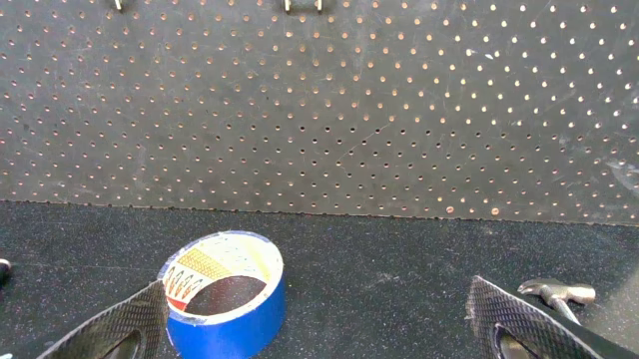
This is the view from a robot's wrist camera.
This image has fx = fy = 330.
1. What do the fingertips have to move, sideways, up/down and forward/back, to reach the hammer located at 555,292?
Right by 192 millimetres; down by 131 millimetres; forward by 121 millimetres.
2. What is the forward (approach-axis) distance from the jaw tips to the pegboard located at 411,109?
243 millimetres.
3. how far is the pegboard off the gripper centerline, left or right?
Right by 87 millimetres.
4. Side offset from my fingertips to the tape roll?
Left by 79 millimetres.
